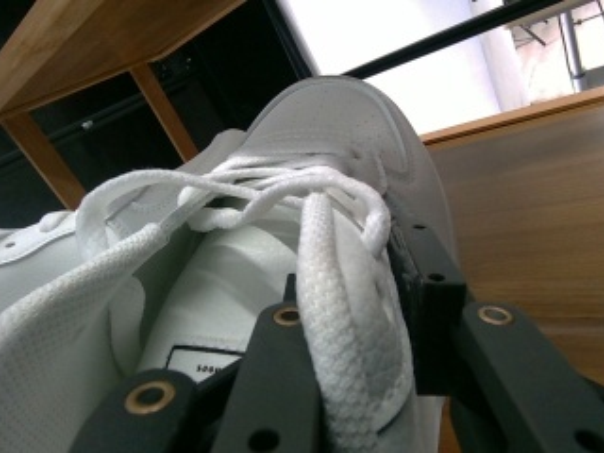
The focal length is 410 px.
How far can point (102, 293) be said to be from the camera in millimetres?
97

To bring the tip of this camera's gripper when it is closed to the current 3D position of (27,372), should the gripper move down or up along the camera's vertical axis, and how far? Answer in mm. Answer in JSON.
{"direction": "down", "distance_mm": 21}

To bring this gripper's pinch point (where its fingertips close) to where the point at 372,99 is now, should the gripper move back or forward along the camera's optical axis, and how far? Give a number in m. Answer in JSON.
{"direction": "forward", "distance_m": 0.063}

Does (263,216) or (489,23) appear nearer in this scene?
(263,216)

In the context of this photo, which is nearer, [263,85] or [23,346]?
[23,346]

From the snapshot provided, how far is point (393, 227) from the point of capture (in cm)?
10.3

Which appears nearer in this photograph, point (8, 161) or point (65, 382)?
point (65, 382)

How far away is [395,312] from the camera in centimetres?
7.9

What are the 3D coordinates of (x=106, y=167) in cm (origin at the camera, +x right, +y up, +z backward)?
(-58.5, 17.9, -127.8)

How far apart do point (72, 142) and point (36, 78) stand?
41.60 inches

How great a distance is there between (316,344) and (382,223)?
40 millimetres

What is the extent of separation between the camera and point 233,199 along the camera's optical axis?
0.426ft

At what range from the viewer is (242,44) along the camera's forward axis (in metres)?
1.542

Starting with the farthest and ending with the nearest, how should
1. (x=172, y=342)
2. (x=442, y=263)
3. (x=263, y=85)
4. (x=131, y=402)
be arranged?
(x=263, y=85), (x=172, y=342), (x=442, y=263), (x=131, y=402)

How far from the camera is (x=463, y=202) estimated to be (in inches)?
9.61

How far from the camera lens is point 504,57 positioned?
5.728 feet

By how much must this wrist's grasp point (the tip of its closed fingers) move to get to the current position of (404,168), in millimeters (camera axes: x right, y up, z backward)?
(22, 31, -44)

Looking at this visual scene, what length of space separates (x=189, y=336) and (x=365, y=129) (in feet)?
0.331

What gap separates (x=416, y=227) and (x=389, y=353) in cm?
4.7

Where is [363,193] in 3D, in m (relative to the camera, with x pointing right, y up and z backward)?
(0.016, 0.008, -0.103)

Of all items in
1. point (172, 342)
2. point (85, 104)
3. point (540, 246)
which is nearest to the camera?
point (172, 342)

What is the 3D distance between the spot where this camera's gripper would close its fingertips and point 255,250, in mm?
34

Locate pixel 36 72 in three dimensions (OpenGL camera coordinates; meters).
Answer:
(-0.157, 0.092, -0.254)

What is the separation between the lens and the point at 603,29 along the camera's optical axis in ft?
4.870

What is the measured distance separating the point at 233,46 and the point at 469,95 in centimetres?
90.5

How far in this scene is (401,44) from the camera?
1404mm

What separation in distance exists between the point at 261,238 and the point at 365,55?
1.512 meters
